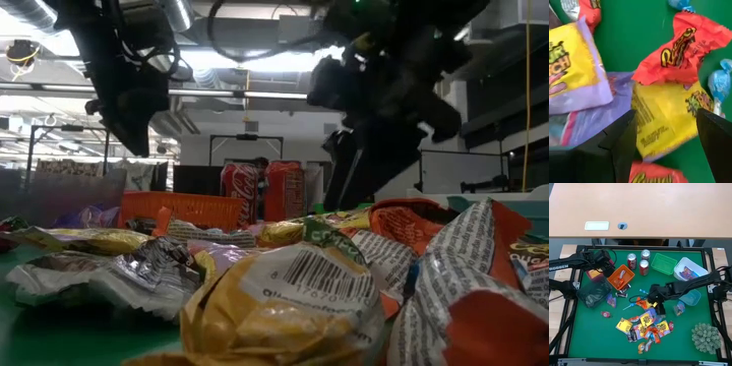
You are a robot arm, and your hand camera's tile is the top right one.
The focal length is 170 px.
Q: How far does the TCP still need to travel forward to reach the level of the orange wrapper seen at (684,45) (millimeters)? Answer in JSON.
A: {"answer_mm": 44}
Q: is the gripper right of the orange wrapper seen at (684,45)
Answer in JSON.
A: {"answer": false}
